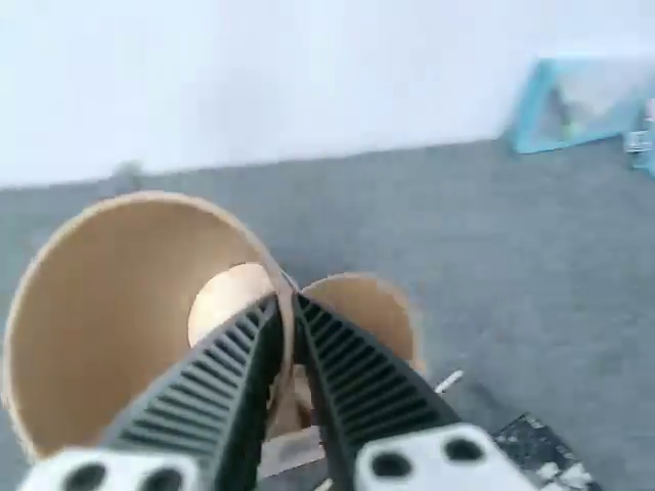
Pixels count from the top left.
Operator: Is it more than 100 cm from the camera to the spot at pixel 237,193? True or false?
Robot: false
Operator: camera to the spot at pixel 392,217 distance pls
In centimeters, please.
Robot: roughly 53.4 cm
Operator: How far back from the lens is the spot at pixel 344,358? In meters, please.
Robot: roughly 0.103 m
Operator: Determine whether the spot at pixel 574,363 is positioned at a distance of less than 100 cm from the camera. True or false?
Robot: true
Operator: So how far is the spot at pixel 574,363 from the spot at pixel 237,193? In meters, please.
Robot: roughly 0.391 m
